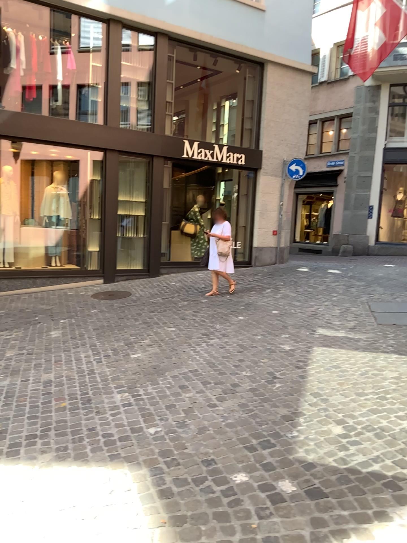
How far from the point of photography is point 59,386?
13.1 ft

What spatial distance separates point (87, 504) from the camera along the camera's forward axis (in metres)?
2.33

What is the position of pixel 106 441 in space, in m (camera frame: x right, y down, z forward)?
(-0.65, 1.13, 2.97)

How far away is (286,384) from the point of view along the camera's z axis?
381 centimetres

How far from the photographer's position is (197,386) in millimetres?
3875

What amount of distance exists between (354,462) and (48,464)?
5.94 ft

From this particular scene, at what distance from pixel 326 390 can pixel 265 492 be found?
56.0 inches

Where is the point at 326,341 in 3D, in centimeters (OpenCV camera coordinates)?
(134, 78, 494)

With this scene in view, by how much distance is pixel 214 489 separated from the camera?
2412 millimetres

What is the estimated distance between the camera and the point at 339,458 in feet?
8.67

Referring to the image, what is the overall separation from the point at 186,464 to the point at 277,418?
0.82 m

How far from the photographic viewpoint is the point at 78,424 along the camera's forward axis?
10.6 ft

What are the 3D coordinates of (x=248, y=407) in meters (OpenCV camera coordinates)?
(0.33, 1.03, 3.39)

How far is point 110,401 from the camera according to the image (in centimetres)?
362

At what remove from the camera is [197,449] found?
2.82 metres
